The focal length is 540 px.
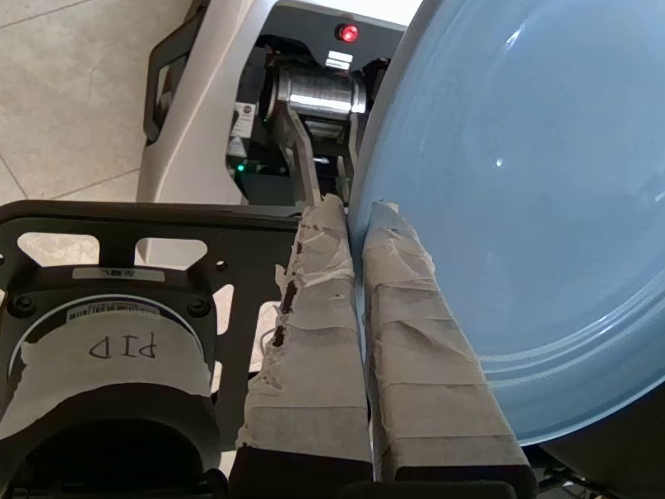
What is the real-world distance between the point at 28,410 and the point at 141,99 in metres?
0.93

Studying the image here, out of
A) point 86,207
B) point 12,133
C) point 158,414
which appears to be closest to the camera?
point 158,414

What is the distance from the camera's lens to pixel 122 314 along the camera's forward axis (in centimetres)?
23.0

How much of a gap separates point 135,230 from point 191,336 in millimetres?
59

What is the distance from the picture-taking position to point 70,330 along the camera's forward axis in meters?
0.22

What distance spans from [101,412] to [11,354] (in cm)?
8.0

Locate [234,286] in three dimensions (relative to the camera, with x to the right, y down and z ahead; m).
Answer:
(-0.052, 0.019, 0.281)

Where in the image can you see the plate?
(595,187)

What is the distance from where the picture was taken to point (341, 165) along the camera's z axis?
3.028 feet

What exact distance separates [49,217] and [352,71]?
72.8cm

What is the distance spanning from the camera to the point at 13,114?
0.95m

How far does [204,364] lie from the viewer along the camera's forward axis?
0.814 feet

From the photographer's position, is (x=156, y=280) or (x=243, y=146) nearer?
(x=156, y=280)

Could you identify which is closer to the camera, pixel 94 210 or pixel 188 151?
pixel 94 210

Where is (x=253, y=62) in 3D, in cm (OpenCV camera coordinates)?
(-12.8, -30.0, 85.5)

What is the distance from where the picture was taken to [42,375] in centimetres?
20.3

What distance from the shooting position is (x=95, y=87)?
97.5cm

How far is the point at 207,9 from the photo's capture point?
78.1 cm
